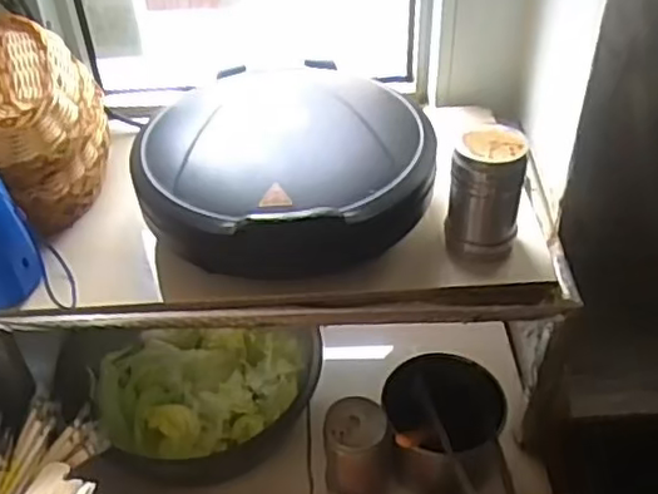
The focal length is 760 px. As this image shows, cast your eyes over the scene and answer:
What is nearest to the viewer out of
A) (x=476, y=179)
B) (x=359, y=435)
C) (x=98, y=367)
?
(x=476, y=179)

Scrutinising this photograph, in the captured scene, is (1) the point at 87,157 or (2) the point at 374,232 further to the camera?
(1) the point at 87,157

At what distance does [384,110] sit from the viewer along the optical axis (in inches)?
29.24

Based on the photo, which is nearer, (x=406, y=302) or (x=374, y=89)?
(x=406, y=302)

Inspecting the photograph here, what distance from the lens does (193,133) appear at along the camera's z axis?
0.731 meters

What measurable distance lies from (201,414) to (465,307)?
30.9 cm

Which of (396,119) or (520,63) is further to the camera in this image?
(520,63)

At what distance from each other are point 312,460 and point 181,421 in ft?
0.500

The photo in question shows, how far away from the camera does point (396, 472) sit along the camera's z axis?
80.1cm

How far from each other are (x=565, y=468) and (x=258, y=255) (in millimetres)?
417

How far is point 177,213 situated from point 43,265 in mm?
152

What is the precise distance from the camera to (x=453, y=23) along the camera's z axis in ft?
2.921

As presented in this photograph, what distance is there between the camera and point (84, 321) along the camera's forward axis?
695 mm

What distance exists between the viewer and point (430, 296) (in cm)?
70.2

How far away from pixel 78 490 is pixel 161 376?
219mm

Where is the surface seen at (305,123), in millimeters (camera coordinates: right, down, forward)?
(-22, -116, 713)

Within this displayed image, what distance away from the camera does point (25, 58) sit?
0.731 meters

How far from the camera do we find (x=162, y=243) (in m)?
0.682

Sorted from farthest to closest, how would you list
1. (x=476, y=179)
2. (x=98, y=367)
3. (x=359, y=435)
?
1. (x=98, y=367)
2. (x=359, y=435)
3. (x=476, y=179)

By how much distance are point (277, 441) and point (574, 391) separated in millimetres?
370

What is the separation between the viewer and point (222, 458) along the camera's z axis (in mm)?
810

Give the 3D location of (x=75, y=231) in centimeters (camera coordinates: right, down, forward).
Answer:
(-26.0, -1.6, 77.2)

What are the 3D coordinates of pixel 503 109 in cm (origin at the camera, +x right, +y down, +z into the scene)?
(21.2, -16.7, 93.6)
